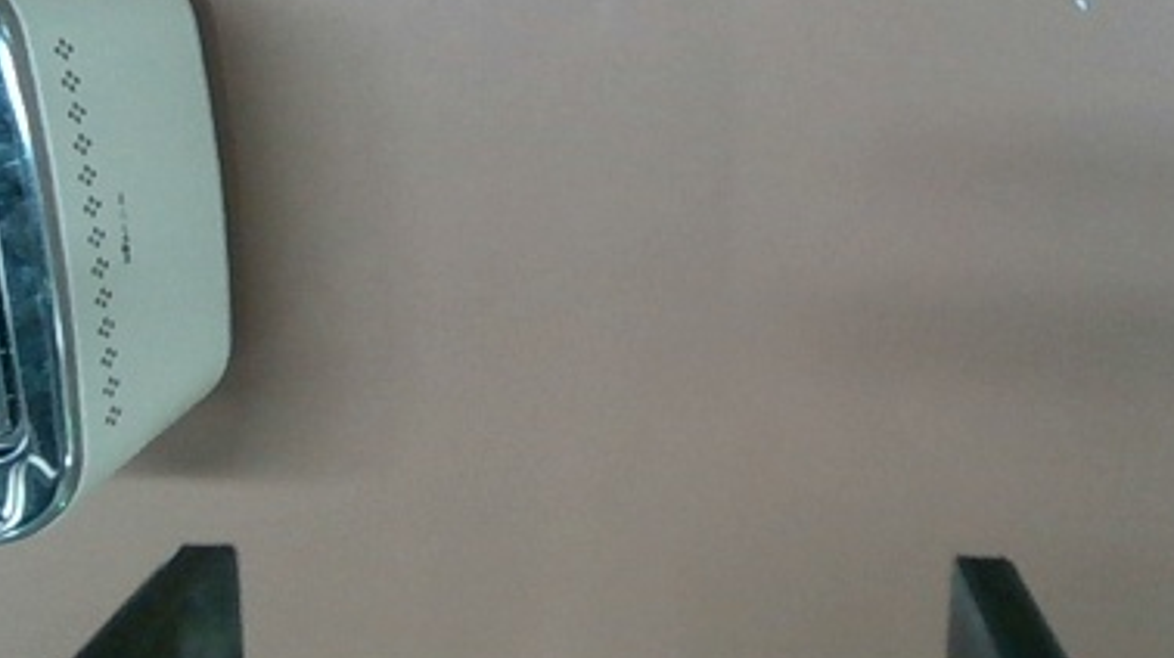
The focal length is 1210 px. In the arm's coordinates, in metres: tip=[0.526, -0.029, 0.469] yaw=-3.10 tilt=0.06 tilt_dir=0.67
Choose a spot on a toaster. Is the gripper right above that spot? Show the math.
Toaster: pixel (1, 100)
Going straight down, the gripper lands at: (699, 175)
Offset right in the image ~ -0.261 m
Offset up in the image ~ 0.056 m
Image right, in the arm's axes = (cos(yaw), sin(yaw)) = (cos(-3.10), sin(-3.10)) = (-0.999, -0.042)
Image up, in the arm's axes = (-sin(yaw), cos(yaw)) = (0.042, -0.999)
Move = offset right * image right + offset up * image up = -0.261 * (-0.999, -0.042) + 0.056 * (0.042, -0.999) = (0.263, -0.045) m
Target = tip + move = (0.526, -0.029) + (0.263, -0.045) = (0.789, -0.074) m
Length of the move = sqrt(0.263**2 + (-0.045)**2) = 0.267 m
Lined up (within 0.02 m)? 0.267 >= 0.02, so no
